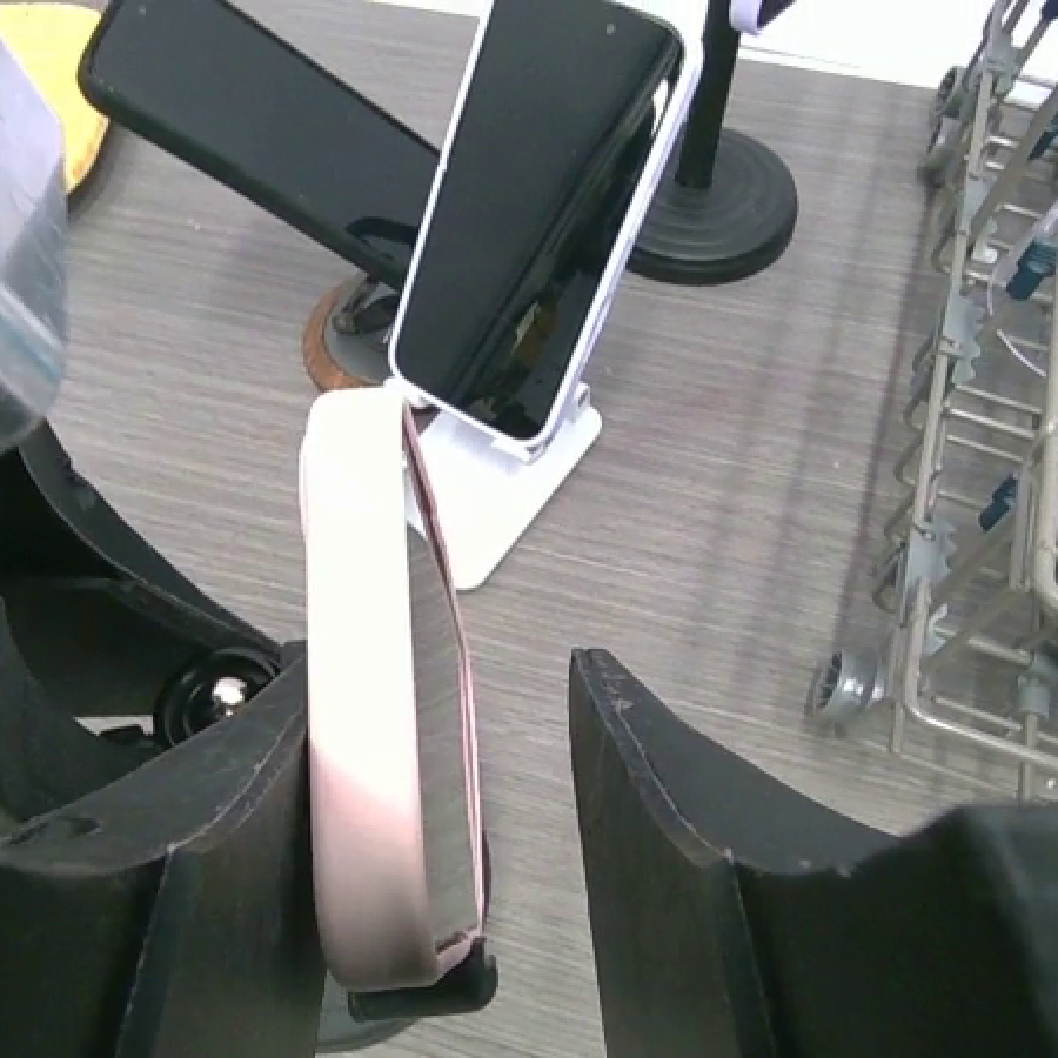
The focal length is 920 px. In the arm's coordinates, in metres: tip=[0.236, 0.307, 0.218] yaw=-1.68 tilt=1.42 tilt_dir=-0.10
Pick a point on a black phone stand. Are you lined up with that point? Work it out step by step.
Black phone stand: pixel (722, 217)
Going straight down, the gripper lands at: (461, 674)
Gap right in the picture ≈ 0.114 m
Gap up in the picture ≈ 0.328 m
Picture right, in the arm's axes = (cos(yaw), sin(yaw)) = (cos(-1.68), sin(-1.68)) = (-0.109, -0.994)
Picture up, in the arm's axes = (-sin(yaw), cos(yaw)) = (0.994, -0.109)
Move = gap right × picture right + gap up × picture up = 0.114 × (-0.109, -0.994) + 0.328 × (0.994, -0.109) = (0.314, -0.149) m
Goal = tip + move = (0.236, 0.307) + (0.314, -0.149) = (0.550, 0.158) m
Length of the move = √(0.314² + (-0.149)²) = 0.348 m
Lined up (within 0.02 m)? 0.348 ≥ 0.02, so no
